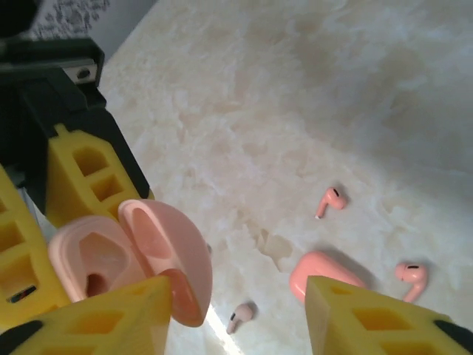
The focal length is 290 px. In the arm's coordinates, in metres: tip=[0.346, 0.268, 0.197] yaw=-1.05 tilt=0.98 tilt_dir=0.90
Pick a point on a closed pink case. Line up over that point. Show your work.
Closed pink case: pixel (321, 270)
Spot straight below the gripper: (342, 304)
Gap right in the image ≈ -0.009 m
Gap up in the image ≈ 0.025 m
Image right, in the arm's axes = (cos(yaw), sin(yaw)) = (cos(-1.05), sin(-1.05)) = (0.498, -0.867)
Image up, in the arm's axes = (-sin(yaw), cos(yaw)) = (0.867, 0.498)
Move = gap right × image right + gap up × image up = -0.009 × (0.498, -0.867) + 0.025 × (0.867, 0.498) = (0.017, 0.020) m
Goal = tip + move = (0.346, 0.268) + (0.017, 0.020) = (0.363, 0.288) m
Length of the move = √(0.017² + 0.020²) = 0.026 m
Lined up before moving (within 0.02 m)? 0.026 ≥ 0.02, so no
